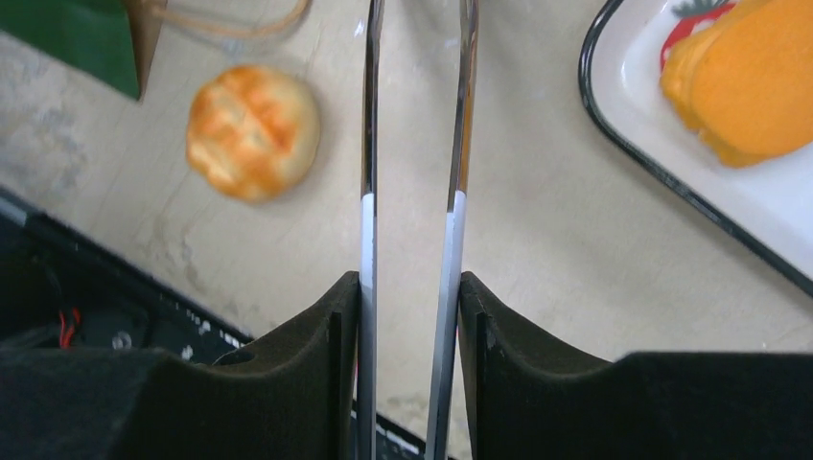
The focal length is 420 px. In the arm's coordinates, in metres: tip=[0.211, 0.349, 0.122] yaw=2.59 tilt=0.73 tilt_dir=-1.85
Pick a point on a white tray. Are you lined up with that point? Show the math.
White tray: pixel (754, 198)
Going straight down, the gripper lands at: (454, 227)
Error right in the picture ≈ 0.155 m
Error up in the picture ≈ 0.021 m
Picture right, in the arm's axes = (cos(yaw), sin(yaw)) = (cos(2.59), sin(2.59)) = (-0.852, 0.524)
Picture up, in the arm's axes = (-sin(yaw), cos(yaw)) = (-0.524, -0.852)
Move = error right × picture right + error up × picture up = 0.155 × (-0.852, 0.524) + 0.021 × (-0.524, -0.852) = (-0.143, 0.063) m
Target = tip + move = (0.211, 0.349) + (-0.143, 0.063) = (0.068, 0.412) m
Length of the move = √((-0.143)² + 0.063²) = 0.156 m
Lined up (within 0.02 m)? 0.156 ≥ 0.02, so no
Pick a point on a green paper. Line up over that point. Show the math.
Green paper: pixel (77, 29)
Going straight down, the gripper lands at: (454, 227)
Error right in the picture ≈ -0.239 m
Error up in the picture ≈ 0.124 m
Picture right, in the arm's axes = (cos(yaw), sin(yaw)) = (cos(2.59), sin(2.59)) = (-0.852, 0.524)
Picture up, in the arm's axes = (-sin(yaw), cos(yaw)) = (-0.524, -0.852)
Move = error right × picture right + error up × picture up = -0.239 × (-0.852, 0.524) + 0.124 × (-0.524, -0.852) = (0.139, -0.231) m
Target = tip + move = (0.211, 0.349) + (0.139, -0.231) = (0.350, 0.118) m
Length of the move = √(0.139² + (-0.231)²) = 0.270 m
Lined up already (within 0.02 m)? 0.270 ≥ 0.02, so no
